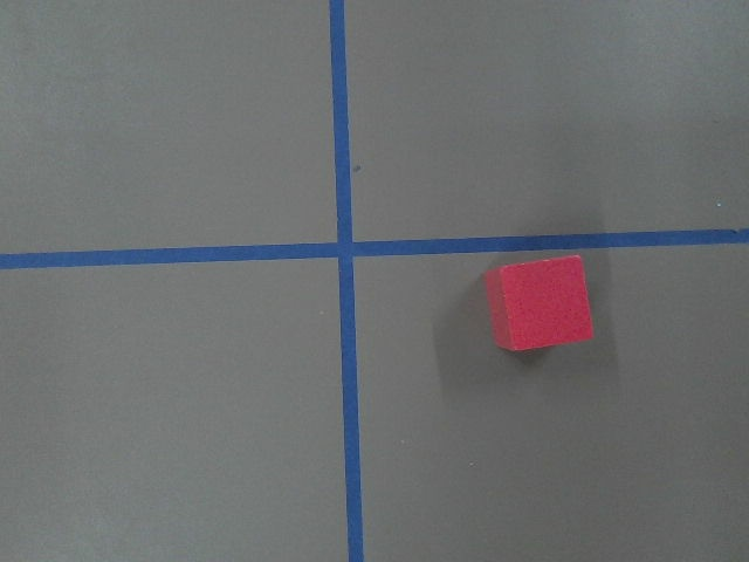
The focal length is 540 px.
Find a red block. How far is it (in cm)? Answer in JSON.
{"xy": [540, 307], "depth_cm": 32.2}
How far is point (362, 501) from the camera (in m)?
0.365
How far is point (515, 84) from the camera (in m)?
0.376
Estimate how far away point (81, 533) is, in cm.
36.1
